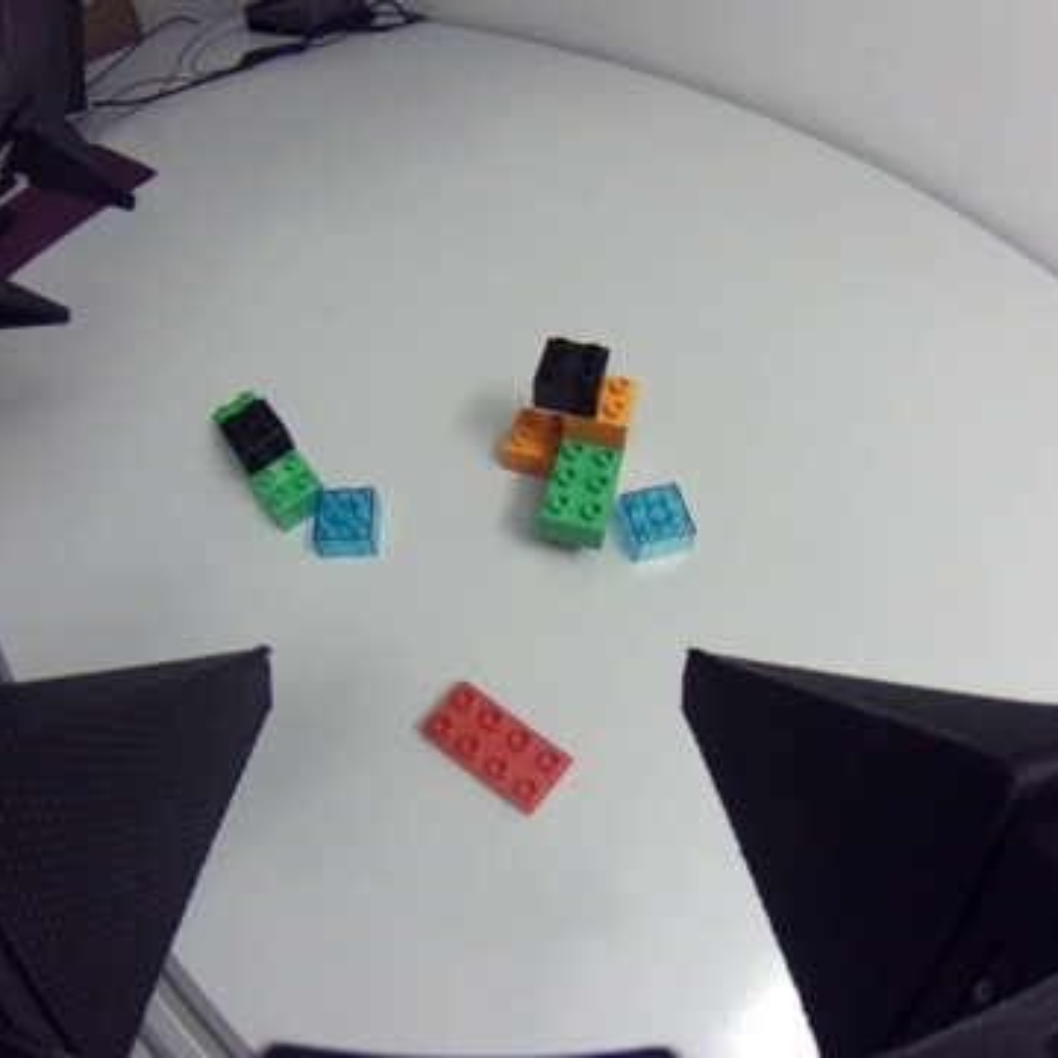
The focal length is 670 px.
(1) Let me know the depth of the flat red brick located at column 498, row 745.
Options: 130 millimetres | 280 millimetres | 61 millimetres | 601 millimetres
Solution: 280 millimetres
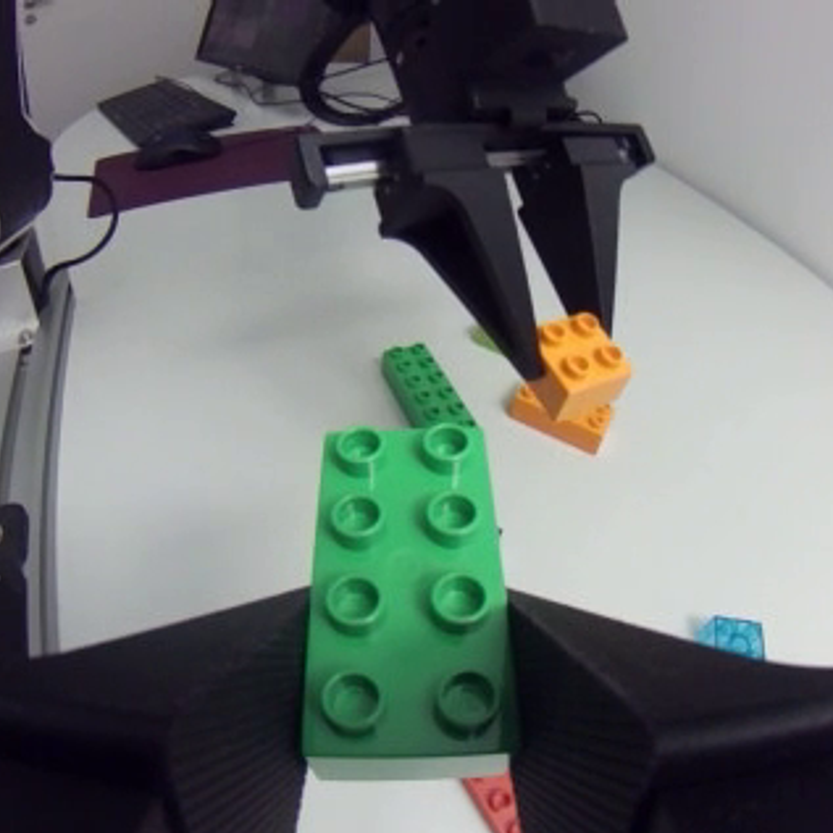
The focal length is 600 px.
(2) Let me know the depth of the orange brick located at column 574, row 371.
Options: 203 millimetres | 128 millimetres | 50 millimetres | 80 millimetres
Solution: 203 millimetres
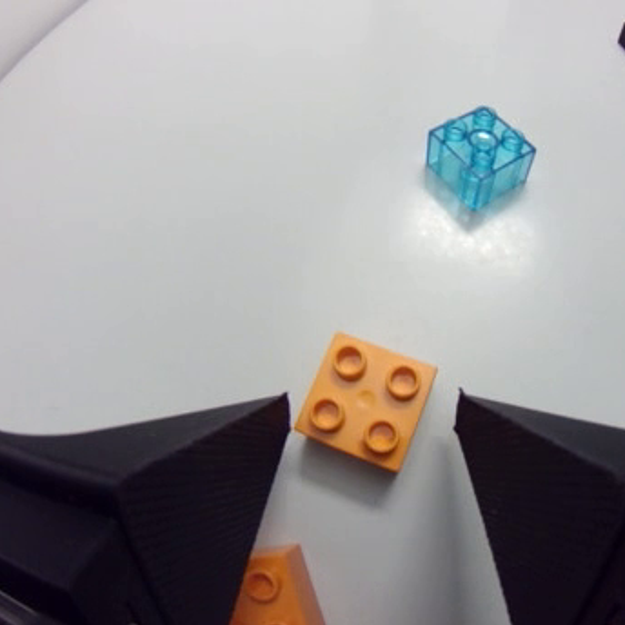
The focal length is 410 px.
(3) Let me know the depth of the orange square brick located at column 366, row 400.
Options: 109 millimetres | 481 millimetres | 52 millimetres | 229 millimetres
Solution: 109 millimetres
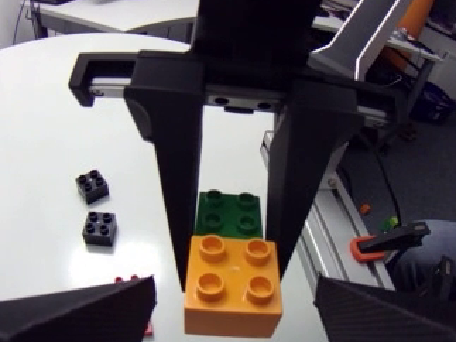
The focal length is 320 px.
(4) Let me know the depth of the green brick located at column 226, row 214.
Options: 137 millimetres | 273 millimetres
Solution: 137 millimetres
